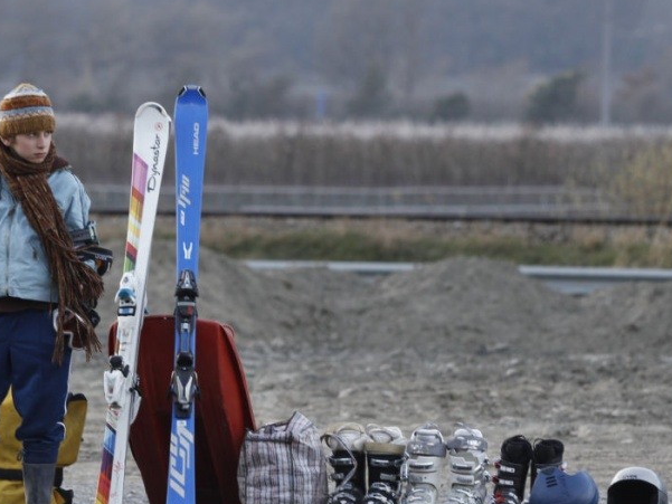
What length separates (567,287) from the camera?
1528 inches

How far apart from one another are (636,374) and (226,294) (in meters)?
6.62

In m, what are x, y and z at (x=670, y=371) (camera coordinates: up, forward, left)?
(-1.03, 31.25, -2.88)

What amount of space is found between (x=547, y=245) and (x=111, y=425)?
31.6 metres

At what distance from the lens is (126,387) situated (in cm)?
1599

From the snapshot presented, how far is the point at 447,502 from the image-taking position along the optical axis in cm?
1718

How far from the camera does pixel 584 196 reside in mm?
57142

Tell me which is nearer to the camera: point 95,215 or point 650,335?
point 650,335

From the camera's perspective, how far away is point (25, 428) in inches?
607

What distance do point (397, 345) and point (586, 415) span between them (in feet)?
26.3

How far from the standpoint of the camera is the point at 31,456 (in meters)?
15.6

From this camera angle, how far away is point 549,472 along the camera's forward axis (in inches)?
670

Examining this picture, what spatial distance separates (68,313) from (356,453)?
2821 mm

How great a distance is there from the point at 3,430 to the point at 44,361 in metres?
1.34

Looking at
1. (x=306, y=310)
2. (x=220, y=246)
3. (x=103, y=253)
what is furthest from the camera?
(x=220, y=246)

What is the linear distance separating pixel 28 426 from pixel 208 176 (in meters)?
63.6

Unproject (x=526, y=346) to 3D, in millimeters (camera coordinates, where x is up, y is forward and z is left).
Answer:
(-918, 35051, -1835)

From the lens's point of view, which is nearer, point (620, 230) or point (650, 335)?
point (650, 335)

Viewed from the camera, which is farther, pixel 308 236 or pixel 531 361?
pixel 308 236

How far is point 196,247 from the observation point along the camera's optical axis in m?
16.8

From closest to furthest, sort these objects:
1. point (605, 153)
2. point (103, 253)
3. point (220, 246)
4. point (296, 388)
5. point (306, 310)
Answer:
point (103, 253)
point (296, 388)
point (306, 310)
point (220, 246)
point (605, 153)

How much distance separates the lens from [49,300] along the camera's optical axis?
49.4 feet

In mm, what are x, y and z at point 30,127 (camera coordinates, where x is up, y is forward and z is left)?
(514, 15039, 1263)
